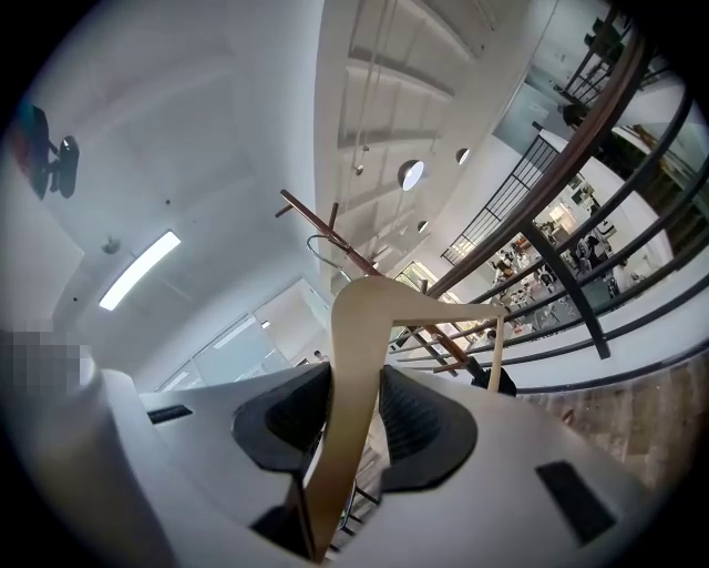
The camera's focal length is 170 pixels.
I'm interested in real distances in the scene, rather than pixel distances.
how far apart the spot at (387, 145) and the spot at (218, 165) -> about 3.29 meters
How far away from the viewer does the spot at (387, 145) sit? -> about 3.08 meters
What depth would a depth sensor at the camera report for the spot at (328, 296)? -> about 2.38 meters
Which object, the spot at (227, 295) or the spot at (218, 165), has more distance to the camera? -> the spot at (227, 295)
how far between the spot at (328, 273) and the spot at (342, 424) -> about 2.57 meters
